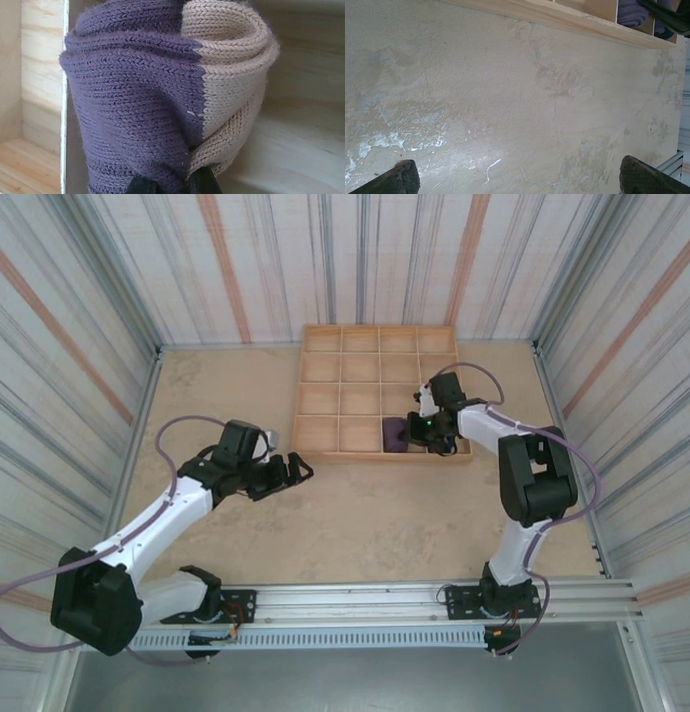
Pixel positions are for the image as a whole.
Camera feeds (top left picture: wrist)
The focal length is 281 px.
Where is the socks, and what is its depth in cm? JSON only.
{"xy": [135, 93], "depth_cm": 7.4}
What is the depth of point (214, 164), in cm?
8.3
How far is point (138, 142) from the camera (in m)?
0.074
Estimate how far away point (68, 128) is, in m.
0.113
